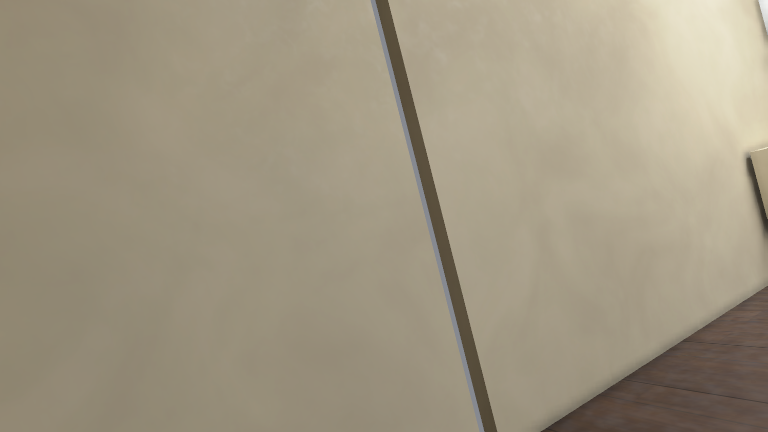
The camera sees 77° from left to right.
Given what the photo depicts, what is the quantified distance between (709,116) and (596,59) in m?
0.656

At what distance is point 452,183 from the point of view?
46.62 inches

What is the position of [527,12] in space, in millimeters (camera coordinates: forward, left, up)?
(1412, -417, 591)

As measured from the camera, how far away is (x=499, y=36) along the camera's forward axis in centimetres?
133.9

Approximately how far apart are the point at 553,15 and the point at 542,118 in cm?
34.7

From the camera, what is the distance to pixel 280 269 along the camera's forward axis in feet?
3.090

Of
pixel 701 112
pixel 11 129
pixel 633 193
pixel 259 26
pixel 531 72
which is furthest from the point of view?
pixel 701 112

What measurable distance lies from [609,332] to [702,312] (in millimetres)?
499

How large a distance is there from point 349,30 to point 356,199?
0.387 meters

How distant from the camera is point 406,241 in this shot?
1095 mm

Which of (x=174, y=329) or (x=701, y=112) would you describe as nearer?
(x=174, y=329)

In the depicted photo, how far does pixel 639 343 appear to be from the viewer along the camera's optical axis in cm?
145.6

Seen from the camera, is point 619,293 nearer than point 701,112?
Yes

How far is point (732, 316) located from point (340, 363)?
57.30 inches

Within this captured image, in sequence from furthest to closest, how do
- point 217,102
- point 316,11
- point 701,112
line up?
point 701,112 → point 316,11 → point 217,102

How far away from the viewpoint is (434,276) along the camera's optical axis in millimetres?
1120

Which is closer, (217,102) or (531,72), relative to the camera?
(217,102)

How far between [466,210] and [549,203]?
0.976 ft

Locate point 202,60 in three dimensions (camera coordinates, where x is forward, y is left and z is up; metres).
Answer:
(0.923, 0.345, 0.295)

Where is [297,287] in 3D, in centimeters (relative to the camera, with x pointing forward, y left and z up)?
(95.4, 17.0, -14.0)

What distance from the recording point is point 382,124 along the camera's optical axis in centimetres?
110.7

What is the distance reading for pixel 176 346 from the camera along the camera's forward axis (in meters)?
0.833

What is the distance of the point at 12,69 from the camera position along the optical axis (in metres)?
0.771
